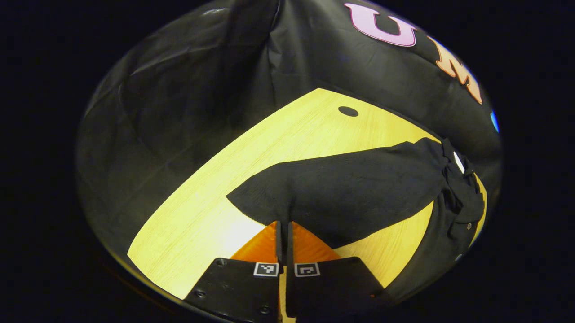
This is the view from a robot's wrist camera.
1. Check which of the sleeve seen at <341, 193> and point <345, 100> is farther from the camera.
point <345, 100>
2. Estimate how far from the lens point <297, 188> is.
16.1 cm
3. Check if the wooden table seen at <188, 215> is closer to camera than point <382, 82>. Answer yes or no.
yes
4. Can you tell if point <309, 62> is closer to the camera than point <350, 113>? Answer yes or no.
no
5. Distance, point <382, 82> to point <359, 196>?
54.5 cm
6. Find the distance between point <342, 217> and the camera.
13.8 cm
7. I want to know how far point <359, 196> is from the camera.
15.2 cm
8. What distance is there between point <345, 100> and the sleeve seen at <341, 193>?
34.2 cm
